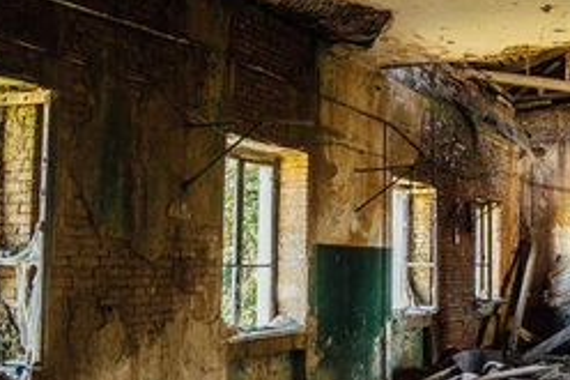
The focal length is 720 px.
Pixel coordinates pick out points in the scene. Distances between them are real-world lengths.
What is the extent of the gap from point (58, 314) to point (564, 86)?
7.59 metres

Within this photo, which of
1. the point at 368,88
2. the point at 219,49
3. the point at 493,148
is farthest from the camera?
the point at 493,148

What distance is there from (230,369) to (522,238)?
6412 mm

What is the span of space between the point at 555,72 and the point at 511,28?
4.71 metres

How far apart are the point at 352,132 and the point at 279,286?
1.65m

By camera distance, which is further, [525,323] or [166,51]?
[525,323]

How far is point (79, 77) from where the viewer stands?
4.48 m

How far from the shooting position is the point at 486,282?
384 inches

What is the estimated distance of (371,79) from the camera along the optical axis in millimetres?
7199

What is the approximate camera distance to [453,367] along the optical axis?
7633 millimetres

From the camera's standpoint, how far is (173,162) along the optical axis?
506 centimetres

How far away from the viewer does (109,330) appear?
4.57 meters

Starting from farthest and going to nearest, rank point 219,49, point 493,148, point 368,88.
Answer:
point 493,148
point 368,88
point 219,49

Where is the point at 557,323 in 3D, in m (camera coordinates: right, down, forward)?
(4.03, 1.98, 10.08)

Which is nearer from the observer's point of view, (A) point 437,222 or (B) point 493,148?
(A) point 437,222

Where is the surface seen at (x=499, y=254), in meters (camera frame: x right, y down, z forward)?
(3.05, 0.92, 9.86)

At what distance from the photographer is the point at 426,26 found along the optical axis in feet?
19.4

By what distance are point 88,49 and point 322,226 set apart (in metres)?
2.63

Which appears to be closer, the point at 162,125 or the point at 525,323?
the point at 162,125

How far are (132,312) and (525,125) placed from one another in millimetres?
8227

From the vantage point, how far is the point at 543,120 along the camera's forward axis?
434 inches

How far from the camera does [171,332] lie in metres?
4.97

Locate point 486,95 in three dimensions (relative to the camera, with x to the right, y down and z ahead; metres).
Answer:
(2.82, -1.33, 9.80)
